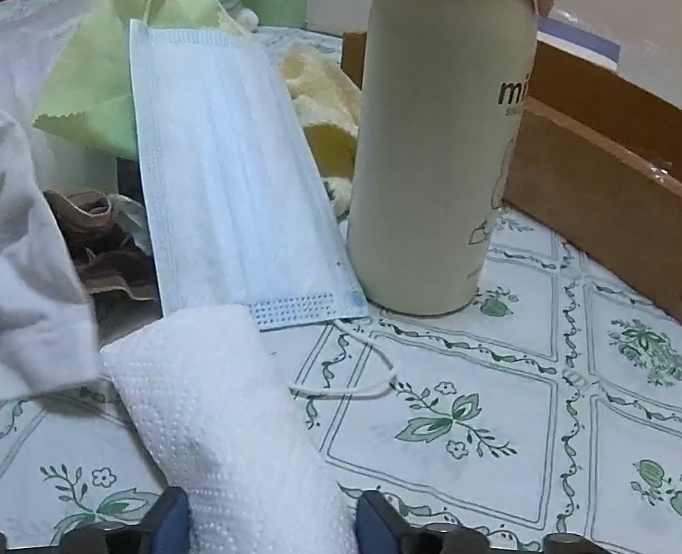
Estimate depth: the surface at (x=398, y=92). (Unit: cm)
20.8 cm

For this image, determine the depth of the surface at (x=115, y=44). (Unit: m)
0.248 m

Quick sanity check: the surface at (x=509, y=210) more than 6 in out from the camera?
yes

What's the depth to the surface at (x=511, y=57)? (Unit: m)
0.191 m

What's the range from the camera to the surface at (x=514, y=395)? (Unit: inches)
8.7 in

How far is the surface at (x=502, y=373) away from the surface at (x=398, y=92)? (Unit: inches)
4.7 in

